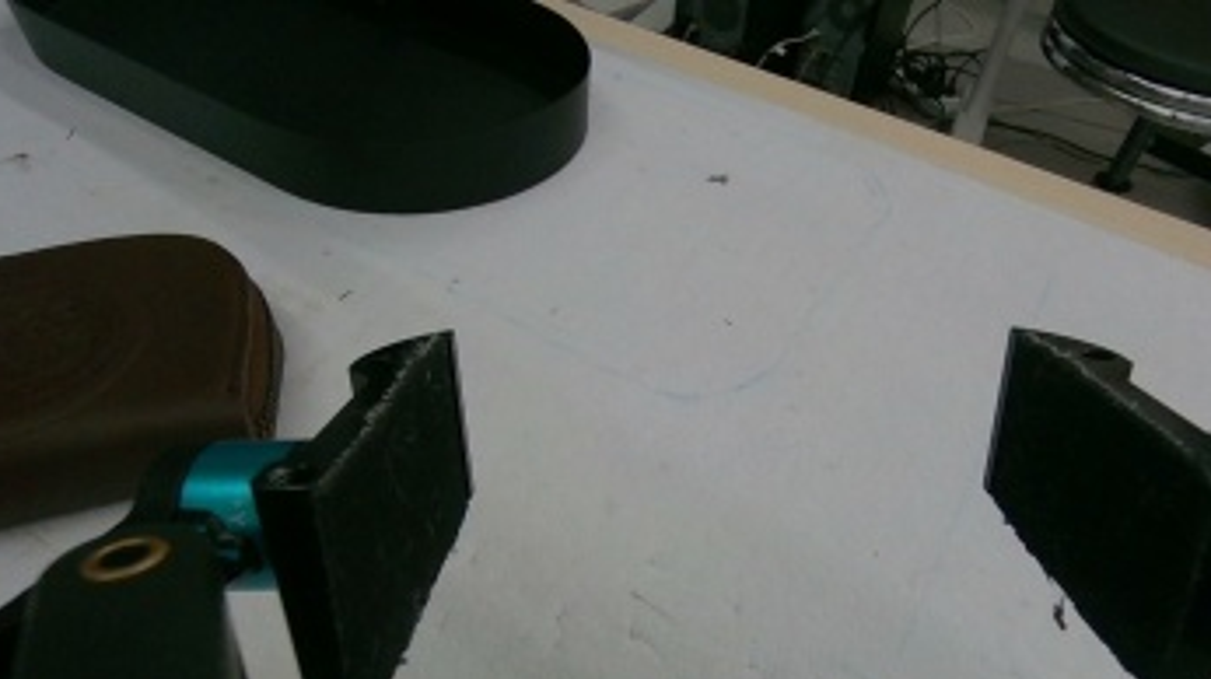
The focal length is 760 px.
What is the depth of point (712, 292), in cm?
27.9
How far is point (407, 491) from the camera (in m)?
0.094
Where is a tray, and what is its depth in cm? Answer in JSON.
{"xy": [327, 106], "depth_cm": 34.3}
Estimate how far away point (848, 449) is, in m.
0.234
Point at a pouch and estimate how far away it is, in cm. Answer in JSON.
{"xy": [82, 372], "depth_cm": 19.3}
